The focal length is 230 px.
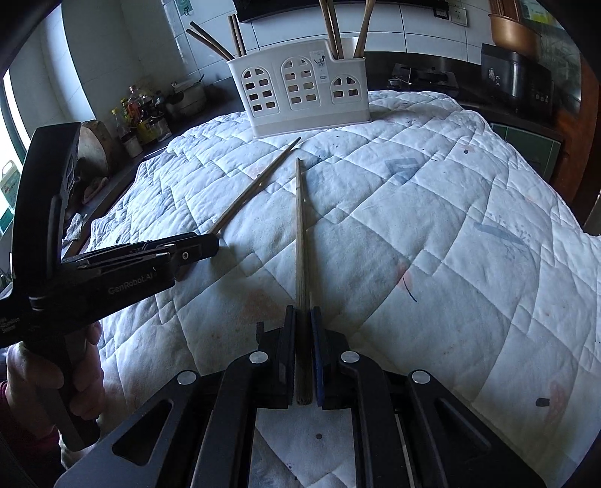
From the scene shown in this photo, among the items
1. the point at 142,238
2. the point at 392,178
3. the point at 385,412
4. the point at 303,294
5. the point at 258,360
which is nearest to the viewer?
the point at 385,412

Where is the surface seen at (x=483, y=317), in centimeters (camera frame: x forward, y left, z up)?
(10.2, -11.0, -3.7)

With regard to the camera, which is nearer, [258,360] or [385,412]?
[385,412]

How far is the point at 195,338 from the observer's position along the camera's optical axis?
0.135m

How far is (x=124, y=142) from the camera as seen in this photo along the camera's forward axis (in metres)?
0.647

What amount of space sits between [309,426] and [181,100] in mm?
1099

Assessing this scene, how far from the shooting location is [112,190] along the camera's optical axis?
0.528 m

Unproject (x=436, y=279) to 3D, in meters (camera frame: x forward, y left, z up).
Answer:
(0.127, -0.086, -0.015)

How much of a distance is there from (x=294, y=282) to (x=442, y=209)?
0.438 ft

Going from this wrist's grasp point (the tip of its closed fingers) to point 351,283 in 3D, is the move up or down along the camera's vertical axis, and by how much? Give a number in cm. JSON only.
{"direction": "up", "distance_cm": 1.9}

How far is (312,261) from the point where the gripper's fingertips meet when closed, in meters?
0.044

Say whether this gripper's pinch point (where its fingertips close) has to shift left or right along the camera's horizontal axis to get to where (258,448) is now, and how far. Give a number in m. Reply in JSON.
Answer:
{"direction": "left", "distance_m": 0.022}

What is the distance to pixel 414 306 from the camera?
0.394 feet

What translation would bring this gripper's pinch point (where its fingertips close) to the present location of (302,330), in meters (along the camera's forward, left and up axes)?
(-0.008, -0.001, -0.004)

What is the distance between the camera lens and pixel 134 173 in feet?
2.003

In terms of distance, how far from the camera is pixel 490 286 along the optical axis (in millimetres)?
112

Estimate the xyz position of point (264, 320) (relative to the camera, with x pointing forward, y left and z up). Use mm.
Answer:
(136, 21, -39)

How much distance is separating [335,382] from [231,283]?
110mm

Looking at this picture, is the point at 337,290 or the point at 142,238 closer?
the point at 337,290

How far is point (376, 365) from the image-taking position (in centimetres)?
7.4

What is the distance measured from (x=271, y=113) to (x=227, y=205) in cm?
18.4

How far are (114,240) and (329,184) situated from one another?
0.299 meters

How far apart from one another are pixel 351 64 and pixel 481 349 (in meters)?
0.344

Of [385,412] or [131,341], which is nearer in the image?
[385,412]

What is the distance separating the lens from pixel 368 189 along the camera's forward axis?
195 millimetres

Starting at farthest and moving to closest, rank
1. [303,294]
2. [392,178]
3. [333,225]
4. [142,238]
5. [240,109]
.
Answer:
[240,109] → [142,238] → [392,178] → [333,225] → [303,294]

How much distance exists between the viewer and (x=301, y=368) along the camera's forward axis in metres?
0.108
